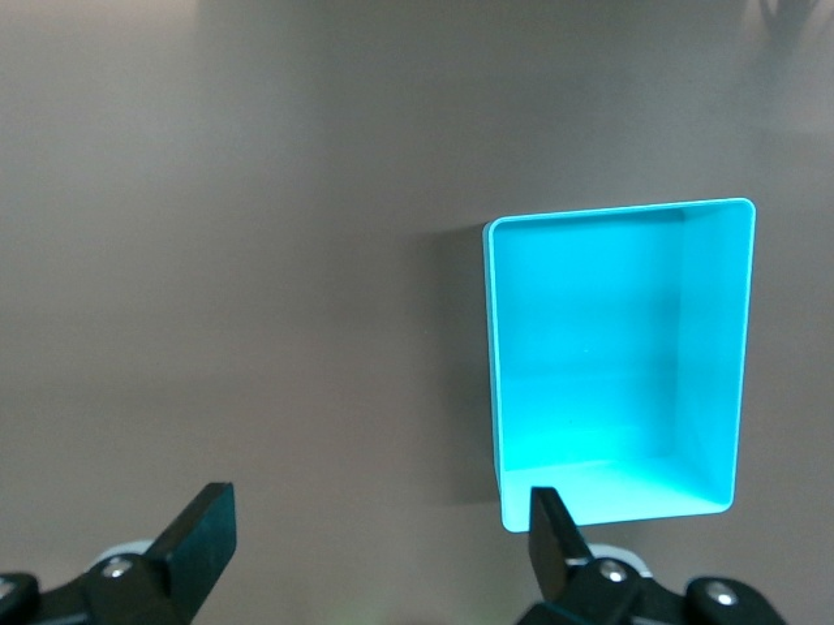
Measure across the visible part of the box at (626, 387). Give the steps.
Physical size ≈ 30.8 cm
Edge pixels: (617, 209), (633, 518)
Size in the image = sqrt((633 - 617)^2 + (518 - 209)^2) = 309 px
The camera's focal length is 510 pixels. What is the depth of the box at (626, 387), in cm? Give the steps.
Distance from the camera = focal length * physical size / size in the image = 510 * 30.8 / 309 = 50.8 cm
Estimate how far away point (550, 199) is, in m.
0.496
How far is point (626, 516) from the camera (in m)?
0.490
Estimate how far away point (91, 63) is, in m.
0.458
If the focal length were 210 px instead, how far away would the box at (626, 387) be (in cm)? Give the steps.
Distance from the camera = focal length * physical size / size in the image = 210 * 30.8 / 309 = 20.9 cm
